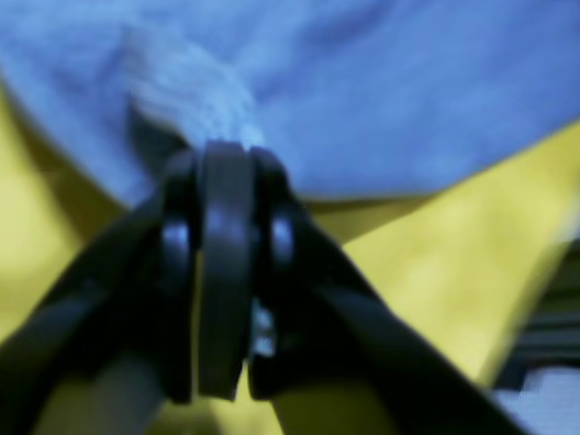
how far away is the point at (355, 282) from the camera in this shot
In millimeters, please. The point at (355, 282) sits about 89 mm away.
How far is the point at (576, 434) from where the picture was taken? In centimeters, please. It's roughly 119.3 cm from the lens.
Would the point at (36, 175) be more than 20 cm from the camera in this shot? yep
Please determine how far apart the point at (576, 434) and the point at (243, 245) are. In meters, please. It comes to 1.285 m.
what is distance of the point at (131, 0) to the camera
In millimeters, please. 239 mm, roughly.
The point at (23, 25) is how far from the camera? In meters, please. That's 0.231 m.
